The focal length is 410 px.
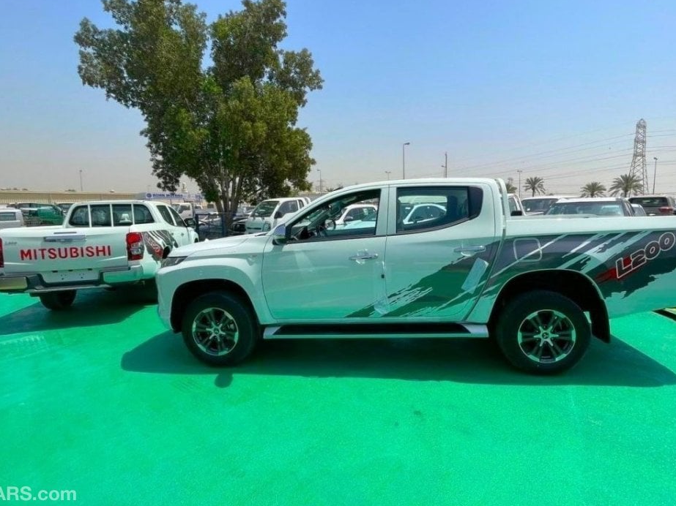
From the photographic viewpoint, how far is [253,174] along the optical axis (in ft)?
64.5

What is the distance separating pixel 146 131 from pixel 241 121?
15.9ft

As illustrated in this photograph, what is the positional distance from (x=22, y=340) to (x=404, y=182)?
5380 millimetres

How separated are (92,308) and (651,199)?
69.5 ft

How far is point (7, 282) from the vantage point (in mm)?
5823

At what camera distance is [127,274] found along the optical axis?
615 centimetres

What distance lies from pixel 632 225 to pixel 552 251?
0.75 metres

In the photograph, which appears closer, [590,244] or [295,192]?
[590,244]

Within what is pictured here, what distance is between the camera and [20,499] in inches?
105

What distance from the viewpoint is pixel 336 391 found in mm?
3729

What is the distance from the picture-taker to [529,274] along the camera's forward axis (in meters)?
3.77

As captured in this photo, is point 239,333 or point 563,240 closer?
point 563,240

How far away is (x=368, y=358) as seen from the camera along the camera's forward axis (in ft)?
14.6

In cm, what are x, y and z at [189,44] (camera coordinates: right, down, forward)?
(-592, -835, 1664)

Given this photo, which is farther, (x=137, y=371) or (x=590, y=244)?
(x=137, y=371)

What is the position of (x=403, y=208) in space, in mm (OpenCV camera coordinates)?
(663, -451, 4090)

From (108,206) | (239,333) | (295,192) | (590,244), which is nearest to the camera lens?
(590,244)

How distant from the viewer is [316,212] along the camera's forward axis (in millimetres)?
4299

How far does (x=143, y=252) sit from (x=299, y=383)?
146 inches

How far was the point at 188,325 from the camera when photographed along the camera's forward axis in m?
4.34

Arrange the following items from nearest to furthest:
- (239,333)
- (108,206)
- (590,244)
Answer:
(590,244), (239,333), (108,206)

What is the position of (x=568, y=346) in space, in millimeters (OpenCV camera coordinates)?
(2127, 868, 3708)

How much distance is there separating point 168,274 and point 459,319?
2993 mm
